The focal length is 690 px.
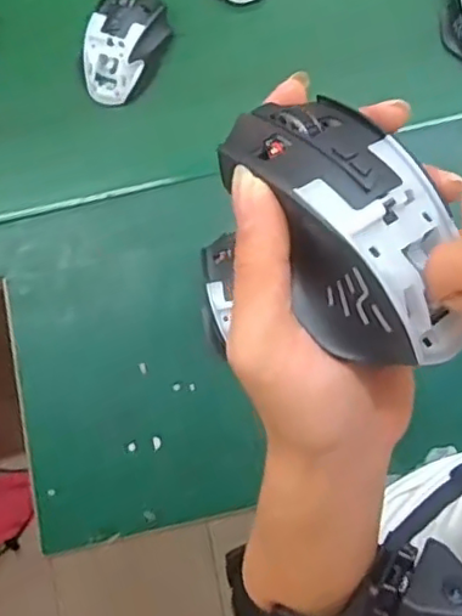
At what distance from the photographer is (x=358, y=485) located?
10.63 inches

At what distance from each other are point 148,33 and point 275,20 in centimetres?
17.9

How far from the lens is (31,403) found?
2.200ft

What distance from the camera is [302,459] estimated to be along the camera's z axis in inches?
10.19

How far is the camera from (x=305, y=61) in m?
0.785

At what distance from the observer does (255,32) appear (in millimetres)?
776

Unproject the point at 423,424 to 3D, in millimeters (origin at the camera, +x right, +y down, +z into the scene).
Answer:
(167, 98, 591)

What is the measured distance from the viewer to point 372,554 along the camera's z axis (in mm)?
309

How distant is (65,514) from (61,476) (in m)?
0.032

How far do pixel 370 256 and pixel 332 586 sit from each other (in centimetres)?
14.7

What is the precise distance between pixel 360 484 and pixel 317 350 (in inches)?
2.55

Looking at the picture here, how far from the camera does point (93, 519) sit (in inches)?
25.74

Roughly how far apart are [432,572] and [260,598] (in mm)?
73

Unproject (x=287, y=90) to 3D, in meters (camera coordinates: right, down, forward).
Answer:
(0.024, -0.091, 0.279)

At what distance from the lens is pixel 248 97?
2.679 ft

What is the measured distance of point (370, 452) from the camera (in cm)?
26.9

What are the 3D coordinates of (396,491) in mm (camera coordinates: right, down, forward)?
(129, 138, 535)
